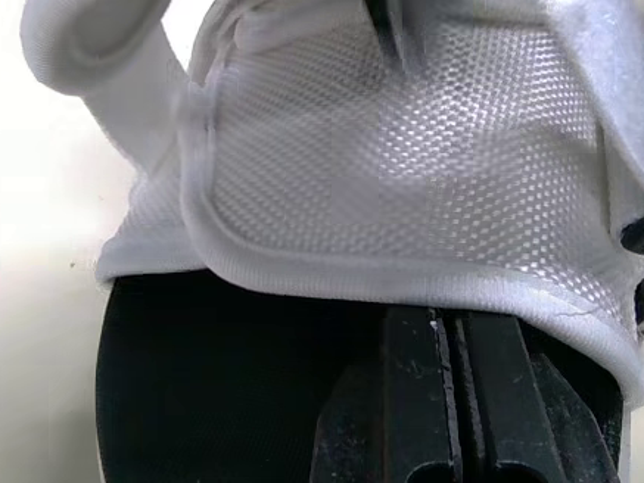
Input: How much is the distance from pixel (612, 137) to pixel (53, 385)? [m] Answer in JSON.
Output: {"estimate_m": 0.107}
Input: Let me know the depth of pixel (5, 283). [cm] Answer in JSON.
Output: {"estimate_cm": 13.7}
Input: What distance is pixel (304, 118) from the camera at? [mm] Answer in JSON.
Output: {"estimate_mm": 91}
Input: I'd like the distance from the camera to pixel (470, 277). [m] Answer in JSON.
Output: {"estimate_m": 0.074}
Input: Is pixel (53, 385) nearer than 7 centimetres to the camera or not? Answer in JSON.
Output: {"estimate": false}
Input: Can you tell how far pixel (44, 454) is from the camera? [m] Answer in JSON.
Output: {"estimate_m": 0.106}
